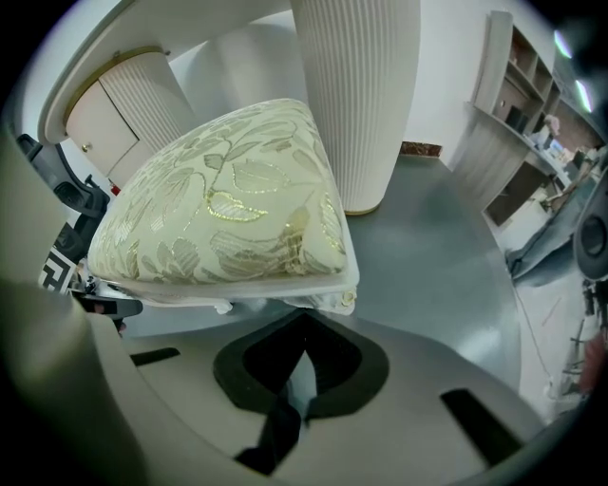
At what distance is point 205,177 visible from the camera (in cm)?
7.2

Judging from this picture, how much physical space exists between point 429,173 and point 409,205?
0.339 metres

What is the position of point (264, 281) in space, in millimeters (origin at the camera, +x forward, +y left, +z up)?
(67, 20, -20)

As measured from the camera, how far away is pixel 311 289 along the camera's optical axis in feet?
0.225

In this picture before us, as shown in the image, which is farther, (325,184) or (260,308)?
(260,308)

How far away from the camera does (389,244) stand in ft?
1.462

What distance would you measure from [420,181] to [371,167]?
0.447 meters

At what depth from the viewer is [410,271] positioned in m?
0.392

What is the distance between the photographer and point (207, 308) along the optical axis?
1.393ft

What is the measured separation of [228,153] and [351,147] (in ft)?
1.127

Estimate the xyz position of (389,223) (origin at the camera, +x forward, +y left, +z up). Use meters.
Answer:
(0.483, -0.314, 0.062)

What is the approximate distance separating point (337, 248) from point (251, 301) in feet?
1.462

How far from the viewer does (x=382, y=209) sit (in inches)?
20.34

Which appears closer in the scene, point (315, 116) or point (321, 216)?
point (321, 216)

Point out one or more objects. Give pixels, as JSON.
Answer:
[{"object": "cushion", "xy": [228, 209]}]

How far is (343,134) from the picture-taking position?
0.291m

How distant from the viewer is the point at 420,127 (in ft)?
1.762

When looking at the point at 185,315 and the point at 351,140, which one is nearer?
the point at 351,140
